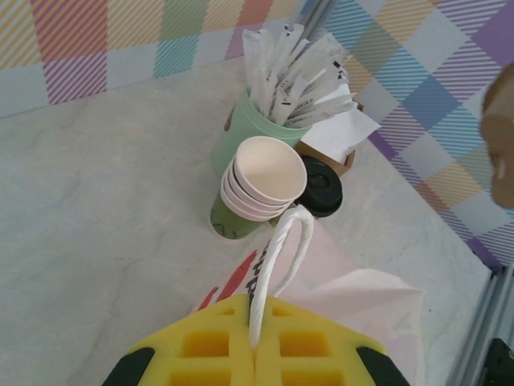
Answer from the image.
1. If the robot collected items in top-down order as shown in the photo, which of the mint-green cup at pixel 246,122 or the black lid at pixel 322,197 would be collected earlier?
the mint-green cup
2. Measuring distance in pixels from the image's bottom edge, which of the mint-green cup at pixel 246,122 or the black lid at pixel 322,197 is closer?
the black lid
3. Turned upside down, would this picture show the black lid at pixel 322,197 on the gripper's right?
no
